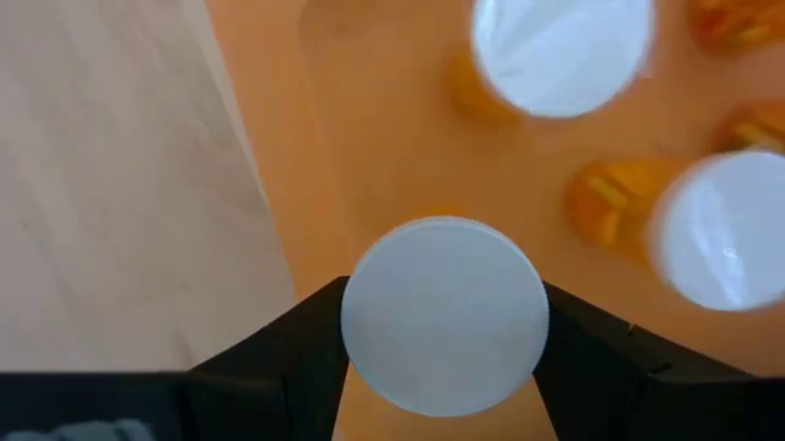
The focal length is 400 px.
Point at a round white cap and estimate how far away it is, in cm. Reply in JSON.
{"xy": [718, 226], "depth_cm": 10.9}
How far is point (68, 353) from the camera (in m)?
0.185
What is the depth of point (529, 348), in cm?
8.7
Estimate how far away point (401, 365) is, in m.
0.088
